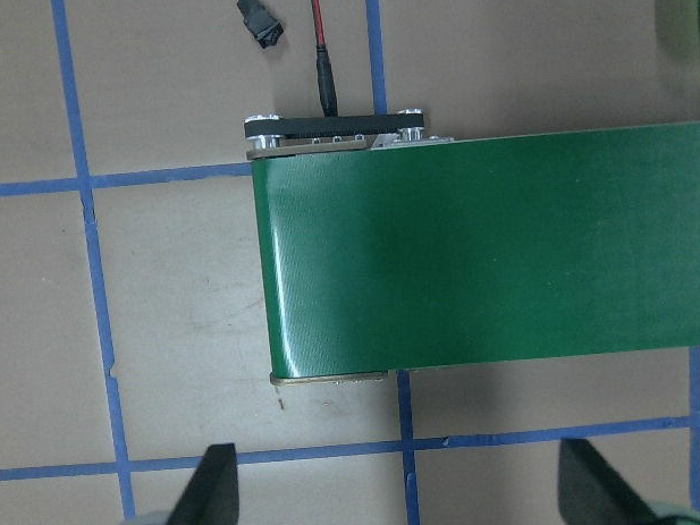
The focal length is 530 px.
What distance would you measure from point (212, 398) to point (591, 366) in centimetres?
31.3

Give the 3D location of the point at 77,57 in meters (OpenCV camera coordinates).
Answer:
(-0.210, -0.158, 0.406)

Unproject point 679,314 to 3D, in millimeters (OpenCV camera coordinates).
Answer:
(222, 35, 354)

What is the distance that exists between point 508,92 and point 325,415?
11.71 inches

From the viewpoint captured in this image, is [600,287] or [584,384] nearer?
[600,287]

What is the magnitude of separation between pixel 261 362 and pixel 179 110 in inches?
8.27

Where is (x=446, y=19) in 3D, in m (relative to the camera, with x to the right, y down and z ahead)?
(0.073, -0.185, 0.401)

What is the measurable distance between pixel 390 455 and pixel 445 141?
26.1cm

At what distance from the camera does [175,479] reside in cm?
44.4

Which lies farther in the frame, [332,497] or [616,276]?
[332,497]

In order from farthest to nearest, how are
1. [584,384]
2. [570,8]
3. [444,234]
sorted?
[584,384] > [570,8] > [444,234]

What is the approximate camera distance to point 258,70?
1.332 ft

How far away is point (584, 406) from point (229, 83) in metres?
0.387

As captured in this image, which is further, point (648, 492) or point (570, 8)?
point (648, 492)

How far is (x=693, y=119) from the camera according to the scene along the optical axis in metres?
0.408

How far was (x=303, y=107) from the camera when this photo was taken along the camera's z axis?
409 mm

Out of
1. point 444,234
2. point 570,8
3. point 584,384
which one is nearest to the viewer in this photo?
point 444,234

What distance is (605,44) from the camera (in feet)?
1.321

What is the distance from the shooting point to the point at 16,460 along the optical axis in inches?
17.45

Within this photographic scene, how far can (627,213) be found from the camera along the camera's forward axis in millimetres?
348

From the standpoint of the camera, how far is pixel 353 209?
0.347 m

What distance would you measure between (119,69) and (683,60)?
1.427ft

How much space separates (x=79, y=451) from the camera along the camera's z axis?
1.450ft
